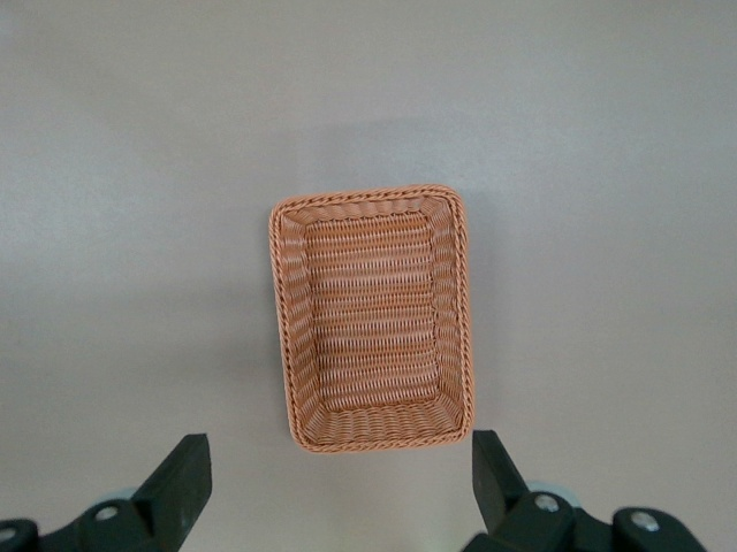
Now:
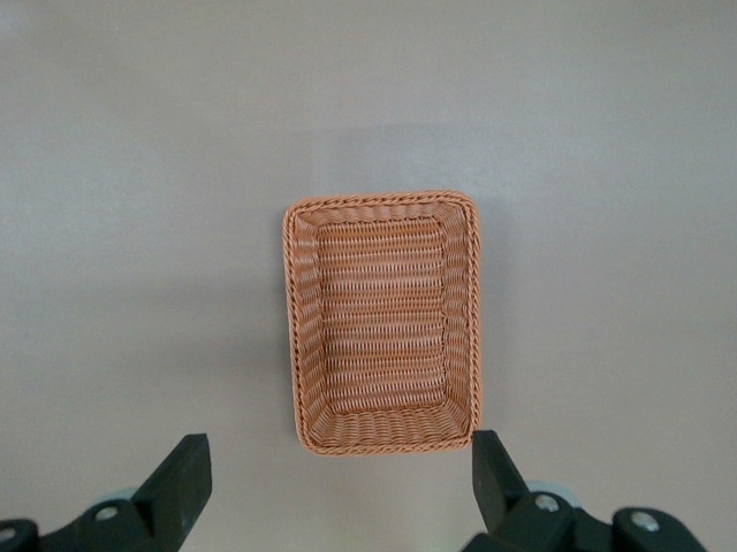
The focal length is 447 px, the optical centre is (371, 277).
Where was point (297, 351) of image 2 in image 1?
[288, 350]
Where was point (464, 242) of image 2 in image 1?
[451, 235]
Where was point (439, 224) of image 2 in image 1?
[426, 219]
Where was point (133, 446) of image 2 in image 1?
[129, 450]
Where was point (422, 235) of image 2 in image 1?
[409, 230]
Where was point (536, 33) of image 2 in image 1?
[517, 23]
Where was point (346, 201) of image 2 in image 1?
[331, 199]
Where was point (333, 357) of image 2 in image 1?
[325, 355]
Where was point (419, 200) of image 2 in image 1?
[404, 195]
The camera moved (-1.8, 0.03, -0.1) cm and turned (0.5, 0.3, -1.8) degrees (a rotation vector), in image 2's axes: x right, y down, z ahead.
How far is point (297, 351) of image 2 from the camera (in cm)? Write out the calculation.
In image 1: (288, 350)
Lens distortion: small
Corrected for the turn = (288, 350) rotated by (-0.5, -0.3, 1.8) degrees = (283, 351)
Parallax in x = 283 − 297 = -14 px
Pixels from centre = 283 − 371 = -88 px
Depth = (focal length × move right − pixels from centre × move ahead) ÷ parallax = (447 × (-1.8) − (-88) × (-0.1)) ÷ (-14) = (-804.6 − 8.8) ÷ (-14) = -813.4 ÷ (-14) = 58.1 cm
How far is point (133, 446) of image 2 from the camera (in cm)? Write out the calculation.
In image 1: (129, 450)
Lens distortion: small
Corrected for the turn = (129, 450) rotated by (-0.5, -0.3, 1.8) degrees = (120, 447)
Parallax in x = 120 − 133 = -13 px
Pixels from centre = 120 − 371 = -251 px
Depth = (focal length × move right − pixels from centre × move ahead) ÷ parallax = (447 × (-1.8) − (-251) × (-0.1)) ÷ (-13) = (-804.6 − 25.1) ÷ (-13) = -829.7 ÷ (-13) = 63.8 cm
